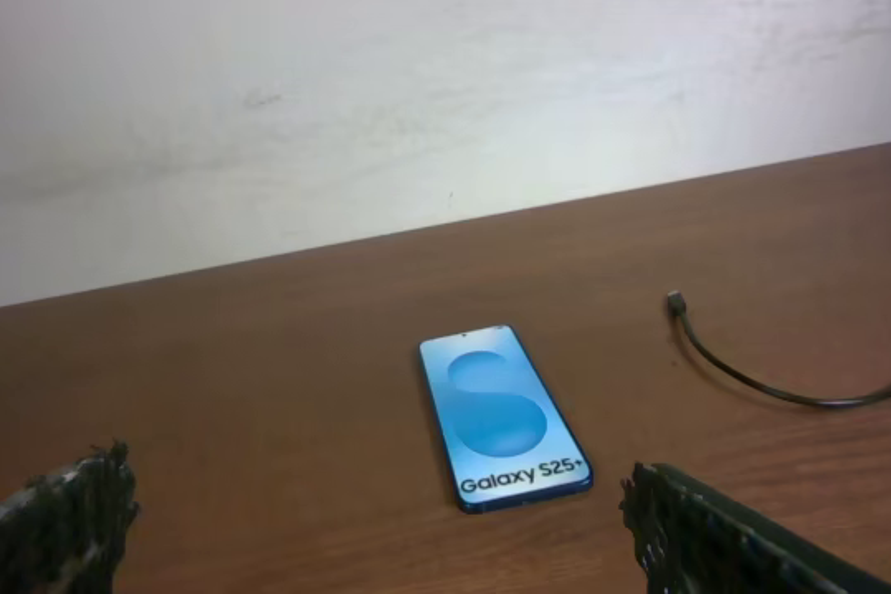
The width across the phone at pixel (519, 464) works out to 7.4 cm.
